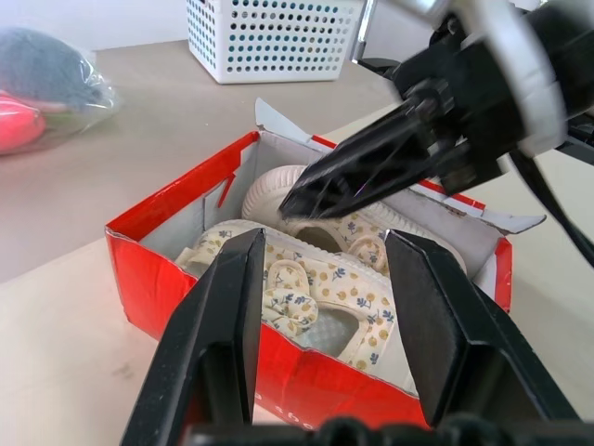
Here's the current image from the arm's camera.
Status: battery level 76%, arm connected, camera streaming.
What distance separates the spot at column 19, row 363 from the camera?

19.2 centimetres.

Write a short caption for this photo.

Robot grippers at an open shoebox

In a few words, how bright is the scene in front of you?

Brightly and evenly lit

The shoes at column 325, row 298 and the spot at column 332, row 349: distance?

2.8 centimetres.

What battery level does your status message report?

My battery level is reported as 76%.

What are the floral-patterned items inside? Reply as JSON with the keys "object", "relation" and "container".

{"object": "floral-patterned shoes", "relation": "in", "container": "red box"}

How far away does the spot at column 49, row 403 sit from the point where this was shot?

18.1 centimetres.

